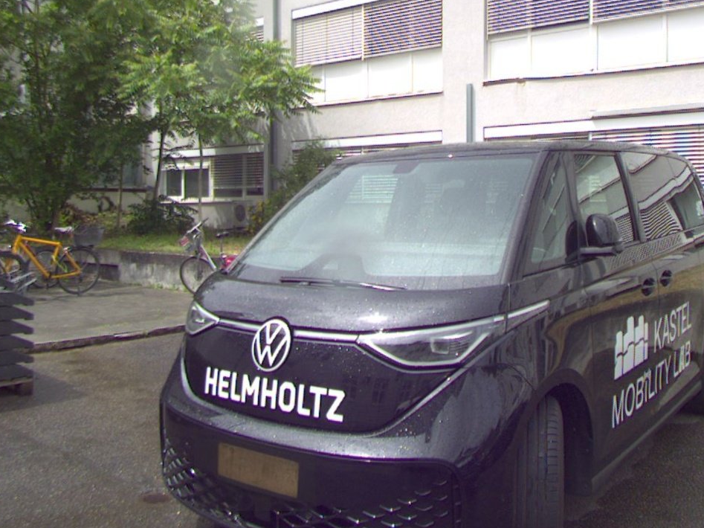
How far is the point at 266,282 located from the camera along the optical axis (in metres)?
3.62

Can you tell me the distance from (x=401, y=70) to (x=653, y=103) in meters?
5.46

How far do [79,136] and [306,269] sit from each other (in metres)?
14.1

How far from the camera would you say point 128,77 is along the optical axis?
1325cm

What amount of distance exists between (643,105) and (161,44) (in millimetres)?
8832

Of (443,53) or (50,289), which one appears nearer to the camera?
(50,289)

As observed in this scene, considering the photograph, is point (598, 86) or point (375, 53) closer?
point (598, 86)

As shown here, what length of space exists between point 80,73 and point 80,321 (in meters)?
6.86

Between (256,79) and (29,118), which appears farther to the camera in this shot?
(29,118)

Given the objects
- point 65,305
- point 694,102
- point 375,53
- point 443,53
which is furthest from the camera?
point 375,53

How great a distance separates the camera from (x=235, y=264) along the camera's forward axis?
4000 mm

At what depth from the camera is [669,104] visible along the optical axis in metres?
12.1

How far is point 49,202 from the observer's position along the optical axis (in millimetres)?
15354

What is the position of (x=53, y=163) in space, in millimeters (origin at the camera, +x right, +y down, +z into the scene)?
(-6491, -2119, 15915)

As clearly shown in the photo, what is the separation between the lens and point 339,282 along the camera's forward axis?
334 cm

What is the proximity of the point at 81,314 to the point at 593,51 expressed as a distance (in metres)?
9.65

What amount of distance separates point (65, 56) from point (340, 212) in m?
11.3

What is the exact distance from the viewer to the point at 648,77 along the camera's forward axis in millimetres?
12400

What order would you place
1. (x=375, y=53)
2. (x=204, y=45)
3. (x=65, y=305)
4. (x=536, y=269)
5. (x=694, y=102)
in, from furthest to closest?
(x=375, y=53)
(x=204, y=45)
(x=694, y=102)
(x=65, y=305)
(x=536, y=269)

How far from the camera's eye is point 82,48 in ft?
44.8

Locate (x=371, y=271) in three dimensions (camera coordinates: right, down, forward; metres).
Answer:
(0.08, 0.03, 3.22)

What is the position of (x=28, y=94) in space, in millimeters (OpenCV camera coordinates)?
(-6701, -3369, 15070)

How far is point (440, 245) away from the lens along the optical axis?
5070 millimetres
